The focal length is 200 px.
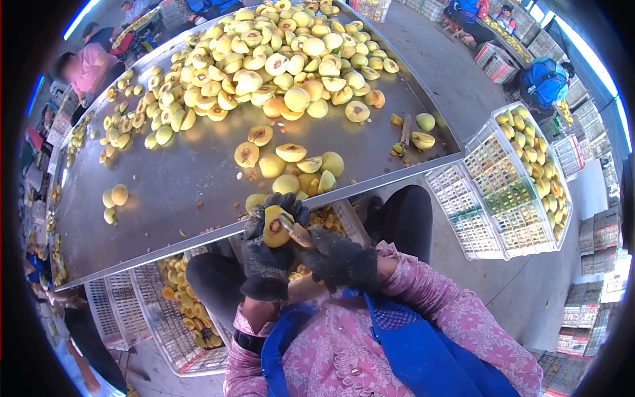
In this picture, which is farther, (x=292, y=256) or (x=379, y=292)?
(x=292, y=256)

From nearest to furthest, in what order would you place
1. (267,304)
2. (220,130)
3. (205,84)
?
(267,304)
(205,84)
(220,130)

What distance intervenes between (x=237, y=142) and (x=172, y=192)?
227 millimetres

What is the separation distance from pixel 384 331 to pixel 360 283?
0.08 meters

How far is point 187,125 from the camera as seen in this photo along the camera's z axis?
434mm

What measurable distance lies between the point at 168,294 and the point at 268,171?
2.475 ft

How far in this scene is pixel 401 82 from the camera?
1.804ft

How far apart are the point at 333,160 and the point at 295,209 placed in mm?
174

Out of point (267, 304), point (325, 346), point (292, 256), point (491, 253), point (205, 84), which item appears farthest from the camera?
point (491, 253)

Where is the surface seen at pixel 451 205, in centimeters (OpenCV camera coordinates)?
(57.2, 0.9, 80.6)

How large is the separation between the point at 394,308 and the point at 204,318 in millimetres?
814

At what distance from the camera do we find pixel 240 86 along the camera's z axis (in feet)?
1.35

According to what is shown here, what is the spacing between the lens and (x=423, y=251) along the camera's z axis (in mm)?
411

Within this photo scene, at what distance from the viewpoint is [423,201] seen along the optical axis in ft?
1.35

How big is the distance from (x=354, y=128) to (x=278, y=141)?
0.655 feet

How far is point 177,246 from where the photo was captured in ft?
1.17

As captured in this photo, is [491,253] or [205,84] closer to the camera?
[205,84]

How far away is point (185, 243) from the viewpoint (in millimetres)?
360

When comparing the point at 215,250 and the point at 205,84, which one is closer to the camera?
the point at 205,84

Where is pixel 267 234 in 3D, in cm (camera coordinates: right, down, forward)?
(-8.9, 4.7, 29.4)

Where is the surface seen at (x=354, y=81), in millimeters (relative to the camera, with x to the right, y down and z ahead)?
(73, -329, 474)

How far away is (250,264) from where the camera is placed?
0.863 ft

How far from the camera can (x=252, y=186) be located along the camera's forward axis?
442 mm
